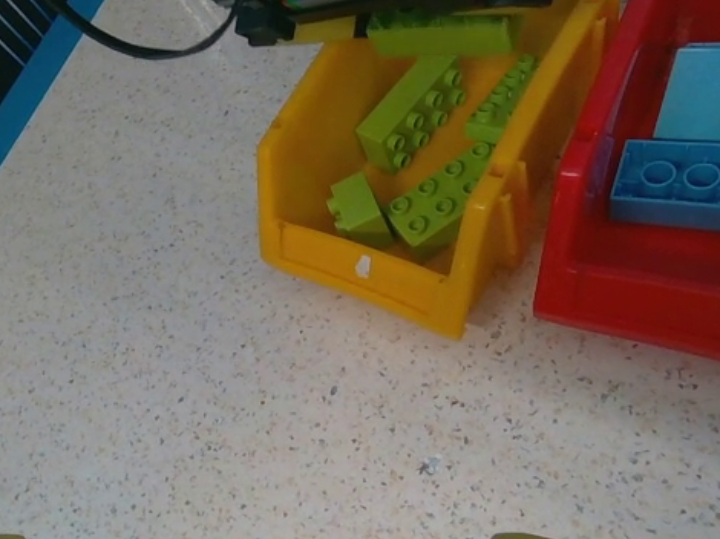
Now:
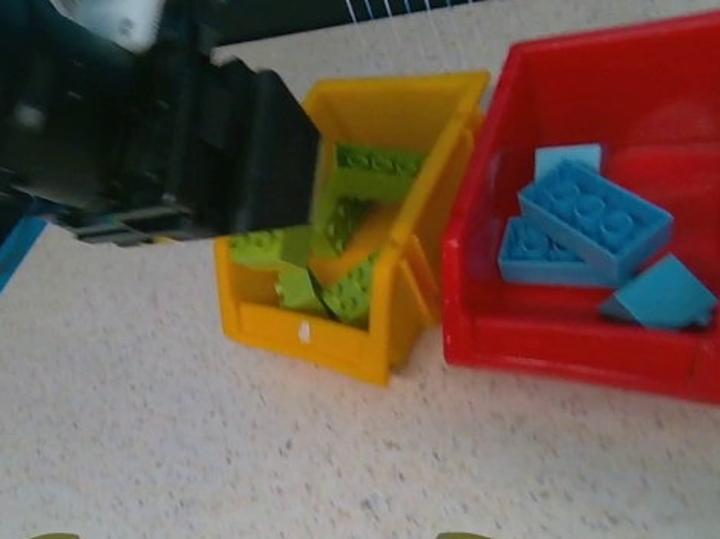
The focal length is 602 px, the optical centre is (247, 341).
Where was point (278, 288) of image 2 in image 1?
[330, 204]
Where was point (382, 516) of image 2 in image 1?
[441, 483]
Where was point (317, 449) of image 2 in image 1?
[367, 399]
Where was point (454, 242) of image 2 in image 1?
[573, 175]
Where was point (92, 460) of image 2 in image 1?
[105, 387]
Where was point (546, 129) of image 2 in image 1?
[686, 19]
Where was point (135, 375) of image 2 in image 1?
[152, 293]
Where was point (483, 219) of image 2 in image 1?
[607, 144]
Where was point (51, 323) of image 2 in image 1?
[51, 223]
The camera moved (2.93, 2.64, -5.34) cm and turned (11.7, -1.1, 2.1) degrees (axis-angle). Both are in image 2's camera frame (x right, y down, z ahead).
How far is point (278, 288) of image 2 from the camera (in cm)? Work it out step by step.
Same point in image 1: (330, 204)
Lens distortion: small
With the camera's turn undone = (330, 204) rotated by (-11.7, 1.1, -2.1) degrees = (337, 326)
Shift in x = 337 - 278 = 59 px
Pixels from centre = 337 - 247 = 90 px
Depth = (focal length * move right - pixels from centre * move ahead) / shift = (602 * 2.93 - 90 * (-5.34)) / 59 = (1763.86 - (-480.6)) / 59 = 2244.46 / 59 = 38.0 cm
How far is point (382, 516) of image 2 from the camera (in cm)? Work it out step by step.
Same point in image 1: (441, 483)
Lens distortion: small
With the camera's turn undone = (441, 483) rotated by (-11.7, 1.1, -2.1) degrees = (476, 615)
Shift in y = 615 - 516 = 99 px
Pixels from centre = 615 - 341 = 274 px
Depth = (focal length * move down - pixels from centre * move ahead) / shift = (602 * 2.64 - 274 * (-5.34)) / 99 = (1589.28 - (-1463.16)) / 99 = 3052.44 / 99 = 30.8 cm
